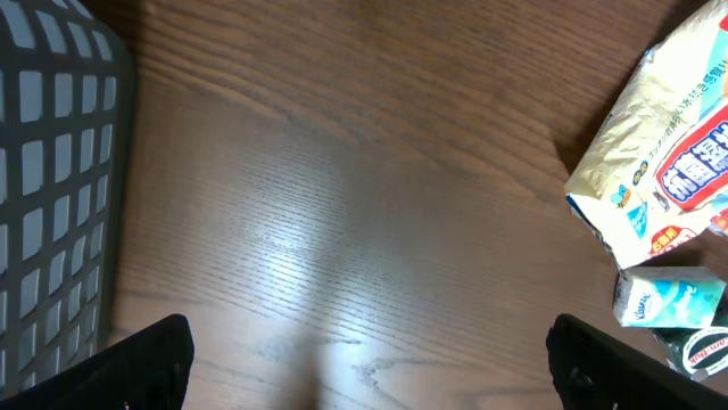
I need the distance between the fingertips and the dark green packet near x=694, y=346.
~40.8 cm.
